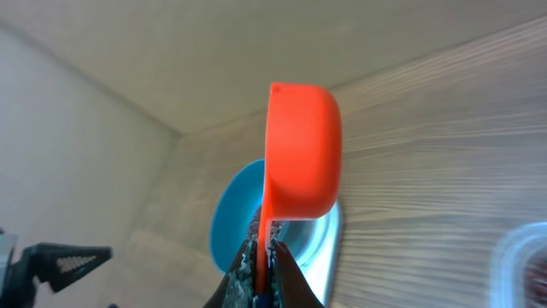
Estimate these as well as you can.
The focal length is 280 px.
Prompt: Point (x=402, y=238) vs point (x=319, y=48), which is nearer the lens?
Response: point (x=402, y=238)

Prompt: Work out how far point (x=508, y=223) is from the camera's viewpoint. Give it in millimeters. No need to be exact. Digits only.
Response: 264

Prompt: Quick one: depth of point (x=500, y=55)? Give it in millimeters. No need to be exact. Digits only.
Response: 348

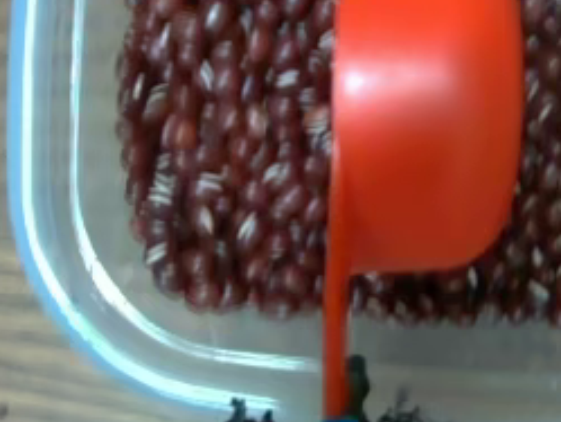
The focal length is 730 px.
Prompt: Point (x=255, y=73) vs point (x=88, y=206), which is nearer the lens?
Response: point (x=255, y=73)

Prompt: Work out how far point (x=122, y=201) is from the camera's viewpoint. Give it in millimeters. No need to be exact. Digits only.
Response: 201

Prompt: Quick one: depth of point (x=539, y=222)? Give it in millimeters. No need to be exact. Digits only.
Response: 157

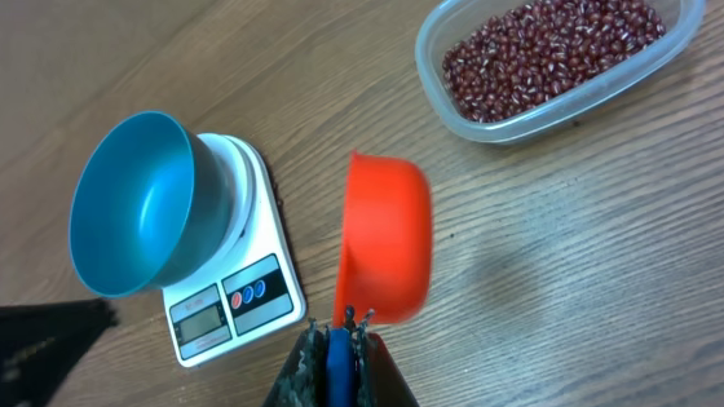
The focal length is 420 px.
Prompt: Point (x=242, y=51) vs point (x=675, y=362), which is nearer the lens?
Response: point (x=675, y=362)

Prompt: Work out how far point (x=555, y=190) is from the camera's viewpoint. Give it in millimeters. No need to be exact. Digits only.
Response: 307

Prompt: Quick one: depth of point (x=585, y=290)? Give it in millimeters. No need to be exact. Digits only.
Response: 284

